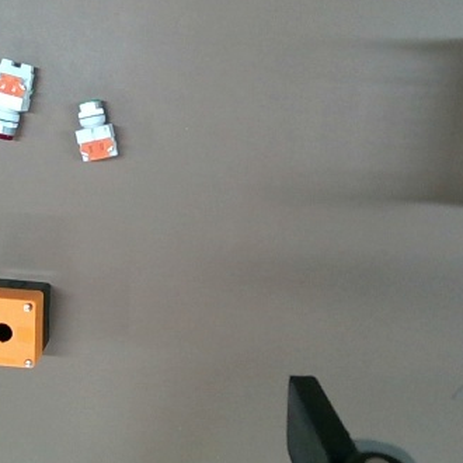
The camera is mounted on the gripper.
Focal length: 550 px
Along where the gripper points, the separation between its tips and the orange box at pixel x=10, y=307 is 405 millimeters.
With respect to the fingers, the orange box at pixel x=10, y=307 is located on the left.
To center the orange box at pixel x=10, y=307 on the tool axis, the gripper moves 152 millimeters left and 87 millimeters down.
